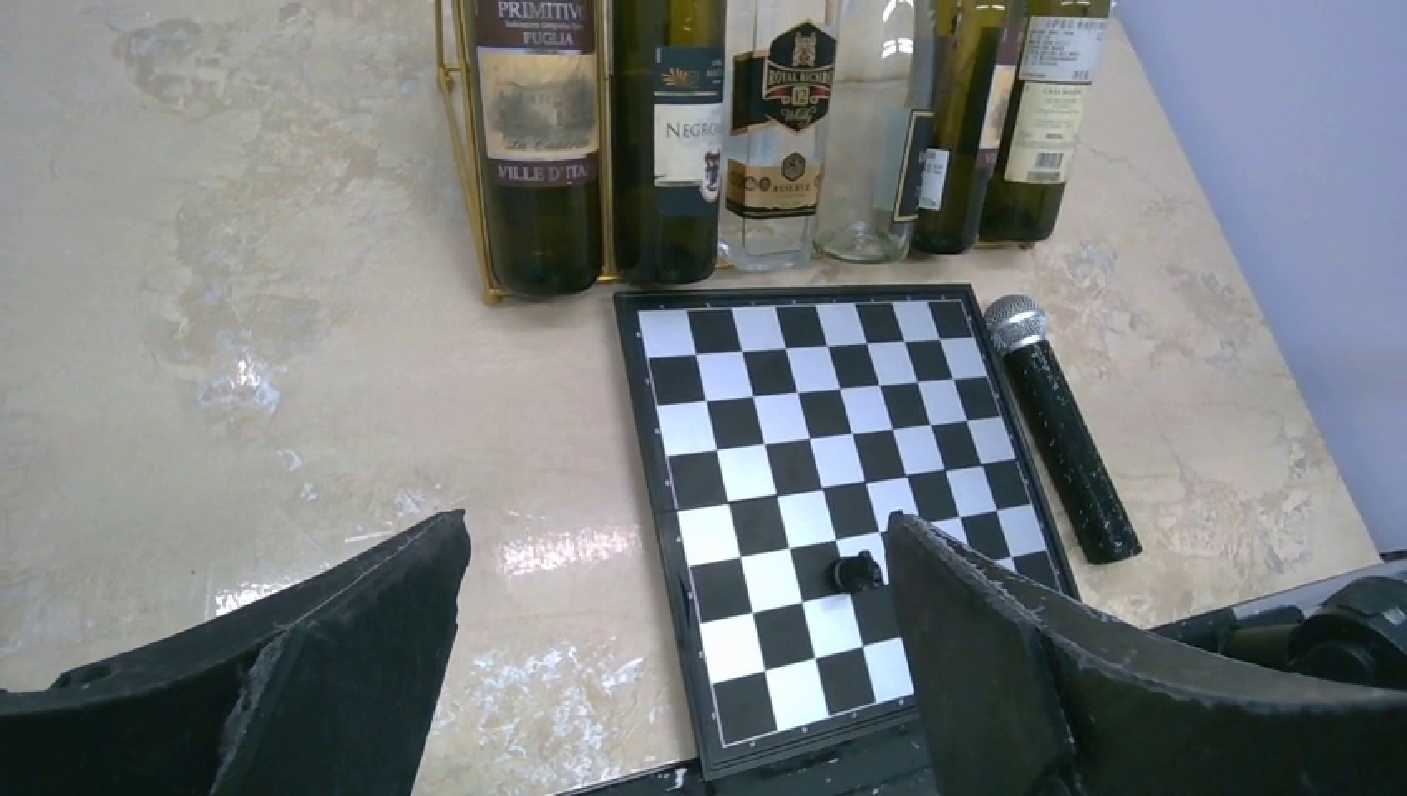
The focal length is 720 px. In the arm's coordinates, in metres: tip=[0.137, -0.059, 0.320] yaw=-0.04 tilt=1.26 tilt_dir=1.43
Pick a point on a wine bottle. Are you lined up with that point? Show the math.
Wine bottle: pixel (535, 33)
Spot straight below the gripper: (533, 641)
Gap right in the image ≈ -0.045 m
Gap up in the image ≈ 0.296 m
Image right, in the arm's axes = (cos(yaw), sin(yaw)) = (cos(-0.04), sin(-0.04)) = (0.999, -0.040)
Image up, in the arm's axes = (-sin(yaw), cos(yaw)) = (0.040, 0.999)
Move = gap right × image right + gap up × image up = -0.045 × (0.999, -0.040) + 0.296 × (0.040, 0.999) = (-0.033, 0.298) m
Target = tip + move = (0.137, -0.059) + (-0.033, 0.298) = (0.104, 0.239) m
Length of the move = √((-0.033)² + 0.298²) = 0.300 m
Lined up (within 0.02 m)? 0.300 ≥ 0.02, so no
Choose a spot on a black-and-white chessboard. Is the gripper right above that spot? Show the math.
Black-and-white chessboard: pixel (828, 418)
Spot straight below the gripper: (533, 641)
Gap right in the image ≈ 0.192 m
Gap up in the image ≈ 0.158 m
Image right, in the arm's axes = (cos(yaw), sin(yaw)) = (cos(-0.04), sin(-0.04)) = (0.999, -0.040)
Image up, in the arm's axes = (-sin(yaw), cos(yaw)) = (0.040, 0.999)
Move = gap right × image right + gap up × image up = 0.192 × (0.999, -0.040) + 0.158 × (0.040, 0.999) = (0.198, 0.150) m
Target = tip + move = (0.137, -0.059) + (0.198, 0.150) = (0.335, 0.091) m
Length of the move = √(0.198² + 0.150²) = 0.248 m
Lined up (within 0.02 m)? 0.248 ≥ 0.02, so no
